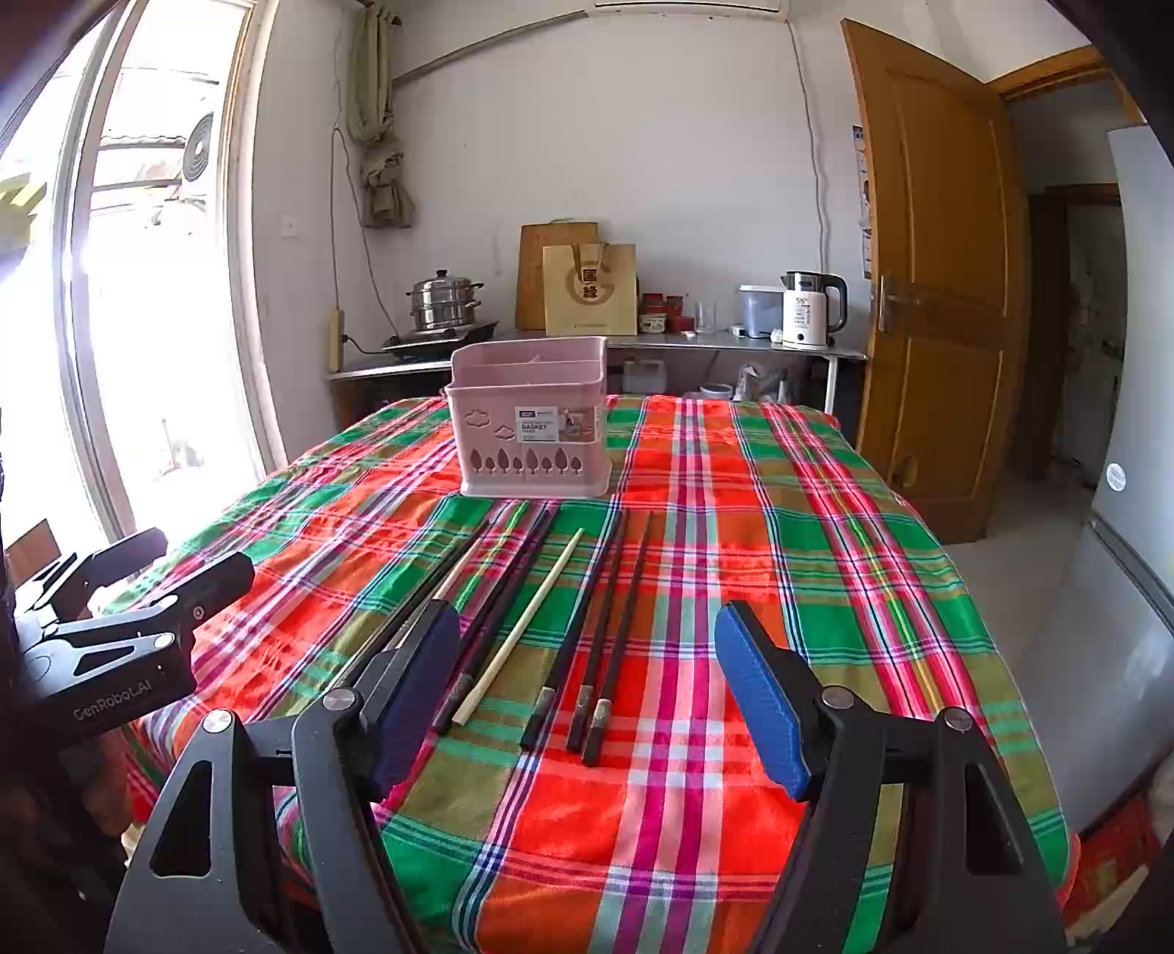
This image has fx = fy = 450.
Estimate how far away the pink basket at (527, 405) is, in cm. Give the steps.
Physical size ~ 14.3 cm
Opposite edges: (452, 422), (605, 416)
Apparent size = sqrt((605 - 452)**2 + (422 - 416)**2) = 153 px
Distance = focal length * physical size / apparent size = 450 * 14.3 / 153 = 42.1 cm
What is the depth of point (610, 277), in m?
1.36
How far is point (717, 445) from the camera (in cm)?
53.2
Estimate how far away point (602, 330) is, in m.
1.44
